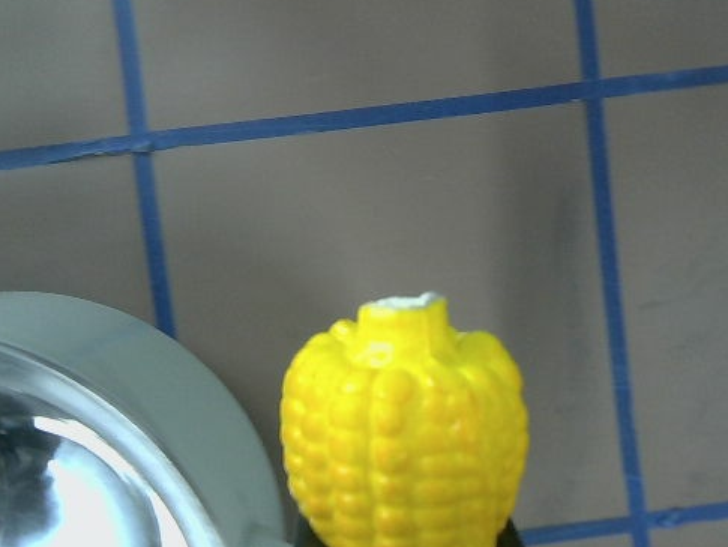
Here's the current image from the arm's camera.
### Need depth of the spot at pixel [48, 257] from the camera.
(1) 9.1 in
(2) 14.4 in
(2)

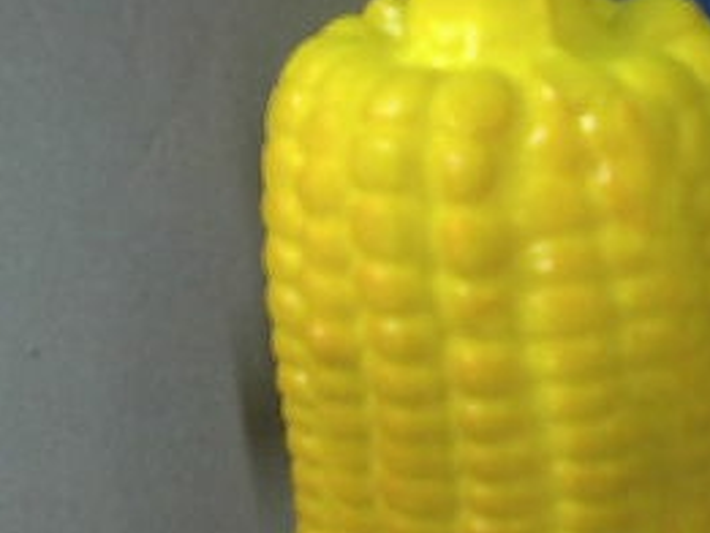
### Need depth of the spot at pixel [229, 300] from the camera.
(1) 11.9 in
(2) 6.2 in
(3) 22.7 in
(2)

